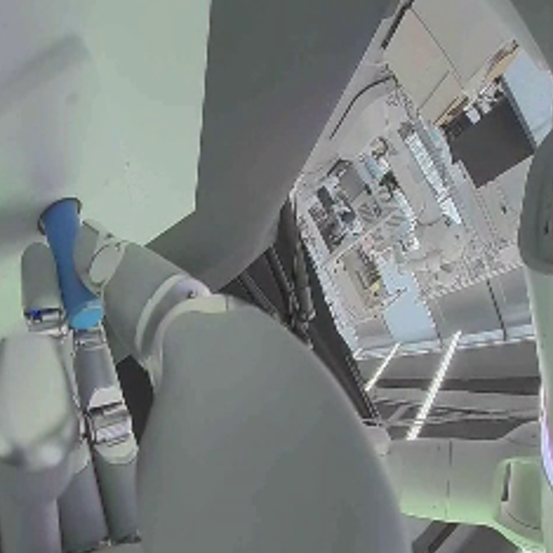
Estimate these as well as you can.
(1) If you measured straight from the spot at column 290, row 281 to the spot at column 260, row 92 with a ruler, what would you get?
Solution: The straight-line distance between the spot at column 290, row 281 and the spot at column 260, row 92 is 22.7 inches.
(2) Quick one: depth of the spot at column 260, row 92?
Solution: The depth of the spot at column 260, row 92 is 7.3 inches.
(3) depth from camera for the spot at column 97, row 168
Solution: The spot at column 97, row 168 is at a depth of 5.0 inches.
(4) How far into the scene is the spot at column 290, row 281, counting from the camera?
Solution: As far as I can tell, the spot at column 290, row 281 is 29.7 inches from the camera.
(5) what depth is the spot at column 85, row 78 at
Solution: The depth of the spot at column 85, row 78 is 3.5 inches.
